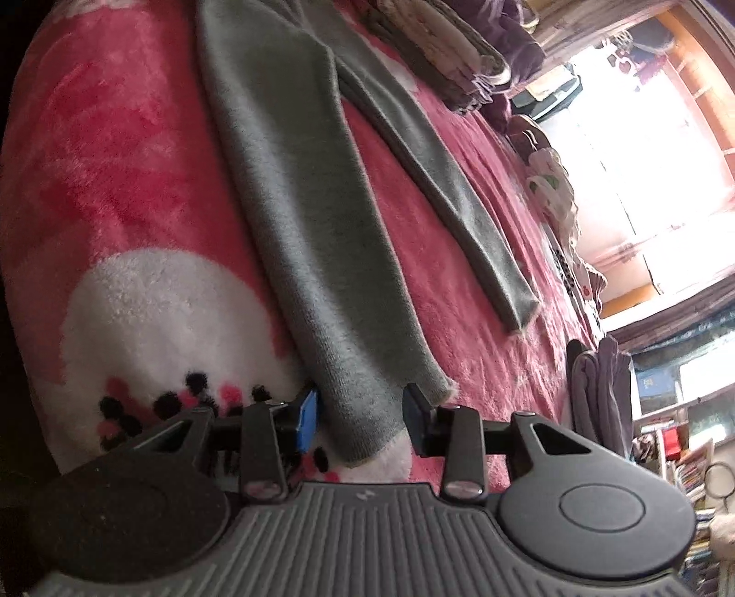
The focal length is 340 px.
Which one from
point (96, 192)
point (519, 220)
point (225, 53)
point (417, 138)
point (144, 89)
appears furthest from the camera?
point (519, 220)

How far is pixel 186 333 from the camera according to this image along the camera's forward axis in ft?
0.382

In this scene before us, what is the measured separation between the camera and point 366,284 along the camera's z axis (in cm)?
18.7

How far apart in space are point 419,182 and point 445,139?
5.98 inches

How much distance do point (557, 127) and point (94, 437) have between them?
3530 mm

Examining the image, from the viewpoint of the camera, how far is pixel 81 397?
0.275ft

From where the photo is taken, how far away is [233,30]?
193mm

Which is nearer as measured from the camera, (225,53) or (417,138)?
(225,53)

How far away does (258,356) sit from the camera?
0.138 metres

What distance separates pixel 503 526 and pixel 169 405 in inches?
4.27

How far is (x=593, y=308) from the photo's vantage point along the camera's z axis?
0.837 m

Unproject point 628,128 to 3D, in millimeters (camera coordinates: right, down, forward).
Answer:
(2430, -1684, 2103)

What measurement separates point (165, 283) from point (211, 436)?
69 mm

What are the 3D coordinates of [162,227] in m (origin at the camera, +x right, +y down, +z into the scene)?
(-0.085, -0.035, 0.122)

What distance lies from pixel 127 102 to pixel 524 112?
9.941 ft

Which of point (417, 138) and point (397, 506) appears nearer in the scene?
point (397, 506)

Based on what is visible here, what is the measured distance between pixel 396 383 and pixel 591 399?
351 millimetres

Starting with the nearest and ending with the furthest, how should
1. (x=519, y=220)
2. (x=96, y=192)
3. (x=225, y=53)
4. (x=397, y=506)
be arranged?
1. (x=397, y=506)
2. (x=96, y=192)
3. (x=225, y=53)
4. (x=519, y=220)

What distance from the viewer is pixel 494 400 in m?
0.243

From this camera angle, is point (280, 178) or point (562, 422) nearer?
point (280, 178)

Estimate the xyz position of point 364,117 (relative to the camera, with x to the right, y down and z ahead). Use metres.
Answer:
(0.000, -0.170, 0.267)

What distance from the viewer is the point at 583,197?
2.634 m

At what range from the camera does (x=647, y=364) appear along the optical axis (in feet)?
4.828
